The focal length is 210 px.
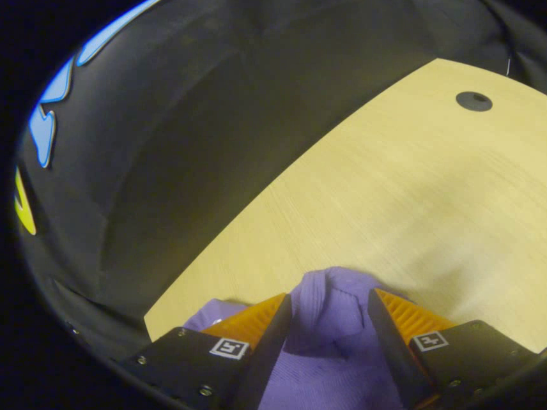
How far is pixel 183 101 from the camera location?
0.212m

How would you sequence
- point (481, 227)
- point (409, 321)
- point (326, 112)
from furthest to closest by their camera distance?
point (326, 112), point (481, 227), point (409, 321)

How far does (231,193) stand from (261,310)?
0.243m

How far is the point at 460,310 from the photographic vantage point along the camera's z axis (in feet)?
0.291

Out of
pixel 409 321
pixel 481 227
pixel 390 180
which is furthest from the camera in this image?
pixel 390 180

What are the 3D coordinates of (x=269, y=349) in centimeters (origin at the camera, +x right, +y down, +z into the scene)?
(-0.8, 8.3, 8.2)

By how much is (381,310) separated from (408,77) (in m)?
0.410

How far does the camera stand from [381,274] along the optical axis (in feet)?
0.504

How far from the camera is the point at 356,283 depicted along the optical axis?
15.2 cm

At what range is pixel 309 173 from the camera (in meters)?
0.277

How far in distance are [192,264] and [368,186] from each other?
1.187 ft

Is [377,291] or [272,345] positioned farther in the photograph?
[377,291]

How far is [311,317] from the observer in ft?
0.469

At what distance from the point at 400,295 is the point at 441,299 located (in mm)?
37

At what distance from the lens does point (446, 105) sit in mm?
176

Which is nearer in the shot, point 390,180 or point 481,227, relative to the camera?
point 481,227

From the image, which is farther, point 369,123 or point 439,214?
point 369,123

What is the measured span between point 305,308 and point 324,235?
0.095 meters

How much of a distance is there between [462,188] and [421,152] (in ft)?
0.227

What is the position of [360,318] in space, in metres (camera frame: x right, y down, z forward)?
(0.065, 0.108, 0.135)

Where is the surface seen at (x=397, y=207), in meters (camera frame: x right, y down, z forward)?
(0.118, 0.004, 0.172)

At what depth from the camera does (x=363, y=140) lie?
24.0 cm

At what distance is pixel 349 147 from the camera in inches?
9.91
